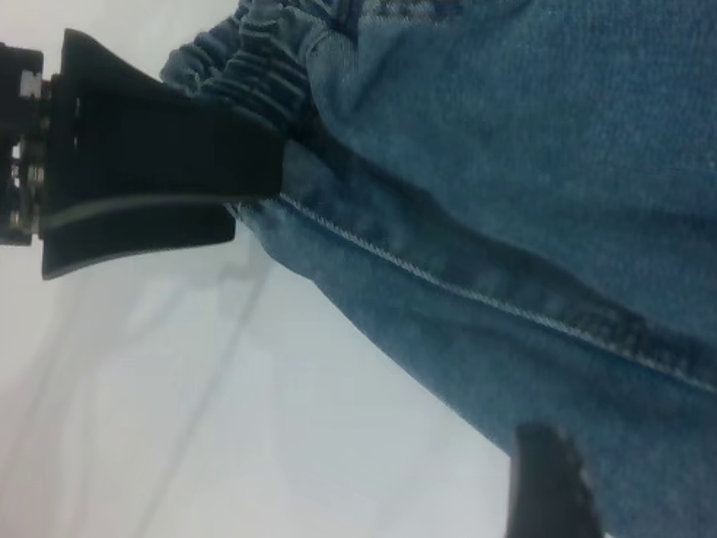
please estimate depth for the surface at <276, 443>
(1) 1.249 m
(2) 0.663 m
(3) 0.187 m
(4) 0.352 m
(4) 0.352 m
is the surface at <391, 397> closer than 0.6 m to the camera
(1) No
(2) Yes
(2) Yes
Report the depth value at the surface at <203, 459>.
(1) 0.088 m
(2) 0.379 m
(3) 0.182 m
(2) 0.379 m
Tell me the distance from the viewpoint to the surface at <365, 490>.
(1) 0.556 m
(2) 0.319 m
(2) 0.319 m
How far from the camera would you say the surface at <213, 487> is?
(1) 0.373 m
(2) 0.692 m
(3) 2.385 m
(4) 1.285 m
(1) 0.373 m
